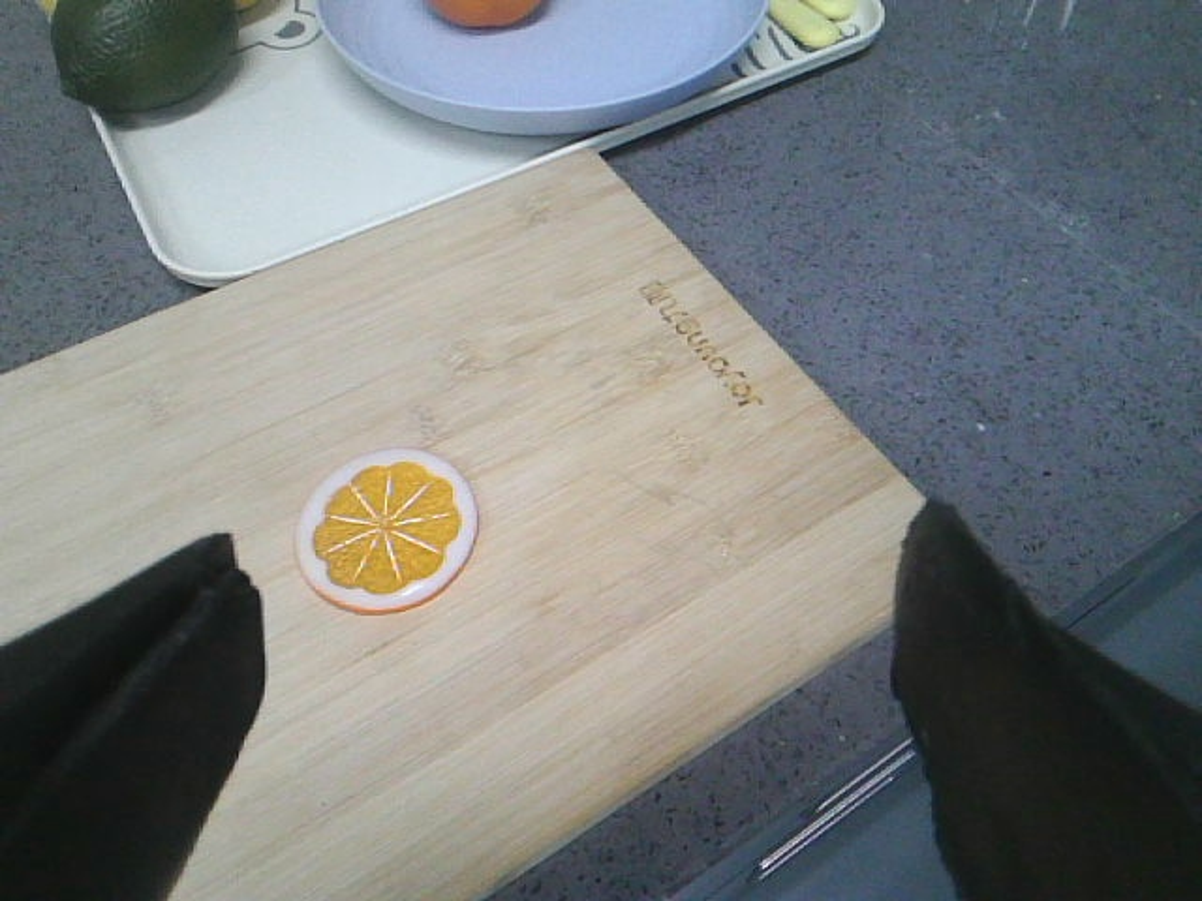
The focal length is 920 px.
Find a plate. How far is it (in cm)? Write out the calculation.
Position in the image: (583, 66)
Edges: (354, 67), (724, 67)
Apparent size = 724 − 354 = 370 px
Physical size ≈ 17.4 cm
Distance from the camera = focal length × physical size / apparent size = 920 × 17.4 / 370 = 43.3 cm
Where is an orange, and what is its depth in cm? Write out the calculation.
Position in the image: (385, 534)
Edges: (298, 561), (475, 502)
Apparent size = √((475 − 298)² + (561 − 502)²) = 187 px
Physical size ≈ 5.8 cm
Distance from the camera = focal length × physical size / apparent size = 920 × 5.8 / 187 = 28.5 cm
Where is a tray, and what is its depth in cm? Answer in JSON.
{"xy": [290, 158], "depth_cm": 43.1}
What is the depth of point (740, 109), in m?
0.455
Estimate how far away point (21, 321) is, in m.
0.372
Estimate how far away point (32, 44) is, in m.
0.487
